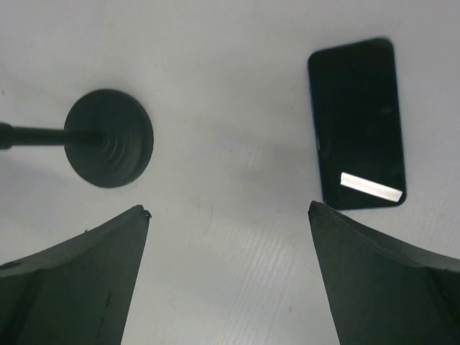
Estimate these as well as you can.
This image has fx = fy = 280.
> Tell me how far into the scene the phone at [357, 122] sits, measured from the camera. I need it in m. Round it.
About 0.24 meters.
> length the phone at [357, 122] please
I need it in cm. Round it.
About 15 centimeters.
